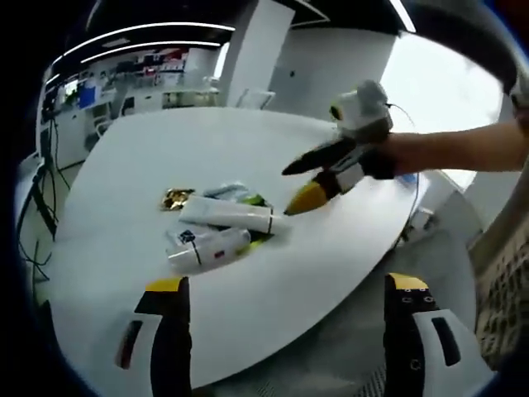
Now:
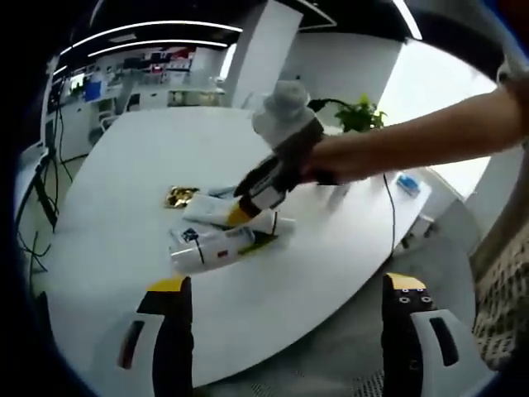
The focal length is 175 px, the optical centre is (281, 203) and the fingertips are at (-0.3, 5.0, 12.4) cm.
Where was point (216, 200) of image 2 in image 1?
[212, 201]
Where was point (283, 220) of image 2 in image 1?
[278, 218]
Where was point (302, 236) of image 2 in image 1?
[299, 234]
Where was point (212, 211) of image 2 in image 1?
[208, 212]
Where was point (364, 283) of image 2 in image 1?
[366, 276]
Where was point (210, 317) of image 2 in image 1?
[209, 317]
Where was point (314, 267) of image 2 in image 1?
[312, 264]
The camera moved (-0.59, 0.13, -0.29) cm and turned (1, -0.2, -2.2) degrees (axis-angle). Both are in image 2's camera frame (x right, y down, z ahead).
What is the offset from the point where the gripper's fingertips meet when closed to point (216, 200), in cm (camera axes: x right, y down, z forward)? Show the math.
Match in image 1: (212, 201)
Lens distortion: small
With the camera's turn undone = (212, 201) rotated by (-1, 0.2, 2.2) degrees = (213, 201)
Parallax in x = 213 - 216 = -3 px, too small to triangulate
Estimated depth ≈ 29.4 cm
Right of the camera ≈ -11.3 cm
Down from the camera ≈ -0.5 cm
Offset = (right, down, depth) - fingertips = (-11.3, -0.5, 29.4) - (-0.3, 5.0, 12.4) = (-11.0, -5.5, 17.0) cm
Would closing now pinch that exact spot? no
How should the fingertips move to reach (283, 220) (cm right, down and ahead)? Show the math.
Match in image 1: (278, 218)
Lens distortion: small
With the camera's turn undone = (278, 218) rotated by (-1, 0.2, 2.2) degrees = (278, 221)
Parallax in x = 278 - 283 = -5 px, too small to triangulate
Estimated depth ≈ 28.9 cm
Right of the camera = (x - centre x) × depth / focal length = (283 - 281) × 28.9 / 175 = 0.3 cm
Down from the camera = (y - centre y) × depth / focal length = (220 - 203) × 28.9 / 175 = 2.8 cm
Offset = (right, down, depth) - fingertips = (0.3, 2.8, 28.9) - (-0.3, 5.0, 12.4) = (0.6, -2.2, 16.5) cm
Would closing now pinch that exact spot? no
